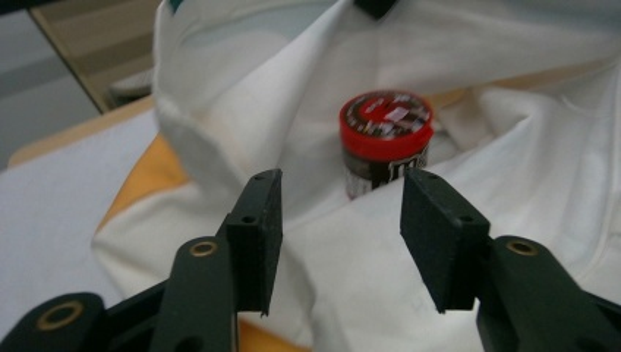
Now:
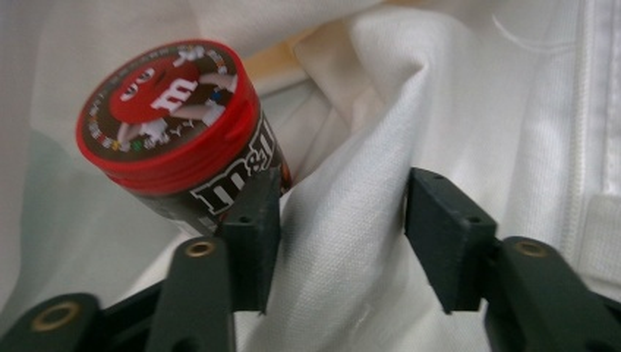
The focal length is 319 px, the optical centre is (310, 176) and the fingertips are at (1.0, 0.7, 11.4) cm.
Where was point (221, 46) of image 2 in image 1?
[418, 96]
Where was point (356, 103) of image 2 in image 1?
[477, 143]
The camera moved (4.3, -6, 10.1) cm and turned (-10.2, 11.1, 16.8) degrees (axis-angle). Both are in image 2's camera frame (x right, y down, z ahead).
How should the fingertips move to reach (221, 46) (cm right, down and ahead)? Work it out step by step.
Same point in image 1: (418, 96)
Lens distortion: small
With the camera's turn undone = (418, 96) rotated by (10.2, -11.1, -16.8) degrees = (322, 17)
Shift in x = 322 − 221 = 101 px
Pixels from centre = 322 − 310 = 12 px
Depth = (focal length × move right − pixels from centre × move ahead) ÷ shift = (319 × 4.3 − 12 × 10.1) ÷ 101 = (1371.7 − 121.2) ÷ 101 = 1250.5 ÷ 101 = 12.4 cm
Right of the camera = (x − centre x) × depth ÷ focal length = (221 − 310) × 12.4 ÷ 319 = -3.5 cm
Down from the camera = (y − centre y) × depth ÷ focal length = (46 − 176) × 12.4 ÷ 319 = -5.1 cm
From the fingertips = (right, down, depth) − fingertips = (-3.5, -5.1, 12.4) − (1.0, 0.7, 11.4) = (-4.5, -5.8, 1.0) cm
Is that point where the fingertips would close? no
